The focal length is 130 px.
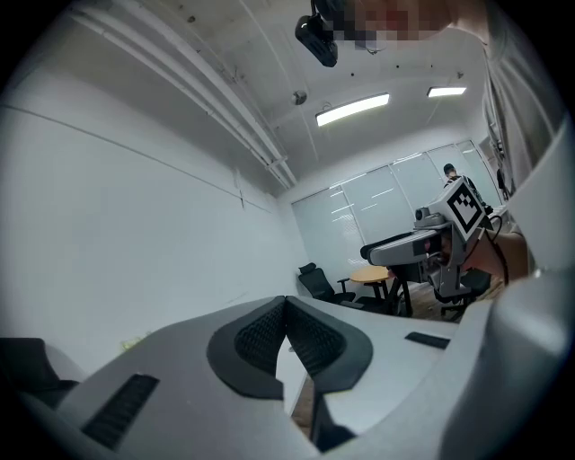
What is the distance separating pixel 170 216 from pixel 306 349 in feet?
3.175

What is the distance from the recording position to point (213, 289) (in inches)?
32.04

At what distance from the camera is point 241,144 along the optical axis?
2.072 meters

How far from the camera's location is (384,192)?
2.087 m

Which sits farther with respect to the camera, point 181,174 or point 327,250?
point 327,250

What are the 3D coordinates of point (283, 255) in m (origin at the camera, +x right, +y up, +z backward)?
(-0.045, -0.424, -2.111)

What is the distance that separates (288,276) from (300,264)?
0.475 metres

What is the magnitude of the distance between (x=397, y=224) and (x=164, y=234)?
2.940 m

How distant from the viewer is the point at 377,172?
2150 millimetres

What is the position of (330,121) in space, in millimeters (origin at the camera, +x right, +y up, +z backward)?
(592, 1450, -1501)

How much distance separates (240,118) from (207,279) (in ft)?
5.161

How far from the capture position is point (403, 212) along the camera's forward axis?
1.931 m

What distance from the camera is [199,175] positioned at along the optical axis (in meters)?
1.011

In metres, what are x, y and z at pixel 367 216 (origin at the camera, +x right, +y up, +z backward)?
(1.410, 0.224, -2.159)

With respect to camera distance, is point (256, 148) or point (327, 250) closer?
point (256, 148)

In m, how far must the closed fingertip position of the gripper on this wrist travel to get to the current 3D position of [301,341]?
0.041

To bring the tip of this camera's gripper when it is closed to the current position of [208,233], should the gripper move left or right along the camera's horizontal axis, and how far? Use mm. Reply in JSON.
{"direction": "left", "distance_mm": 601}

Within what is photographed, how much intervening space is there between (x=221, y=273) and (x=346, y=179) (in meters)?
2.488

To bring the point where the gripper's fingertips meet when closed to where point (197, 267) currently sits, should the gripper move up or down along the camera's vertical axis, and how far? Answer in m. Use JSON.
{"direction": "down", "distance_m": 0.195}

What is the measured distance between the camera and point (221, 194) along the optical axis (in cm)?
123.0

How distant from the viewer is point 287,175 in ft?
8.024

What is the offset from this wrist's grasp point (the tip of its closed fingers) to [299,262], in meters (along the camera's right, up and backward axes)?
(0.238, -0.575, -2.340)

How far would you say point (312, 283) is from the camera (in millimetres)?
2096

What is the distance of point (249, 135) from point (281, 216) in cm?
160.7

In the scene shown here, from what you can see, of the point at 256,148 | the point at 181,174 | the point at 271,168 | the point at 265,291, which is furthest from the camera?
the point at 271,168

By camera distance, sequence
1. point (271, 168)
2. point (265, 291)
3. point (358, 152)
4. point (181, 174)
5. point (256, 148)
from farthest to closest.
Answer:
1. point (358, 152)
2. point (271, 168)
3. point (256, 148)
4. point (265, 291)
5. point (181, 174)

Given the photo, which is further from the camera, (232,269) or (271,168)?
(271,168)
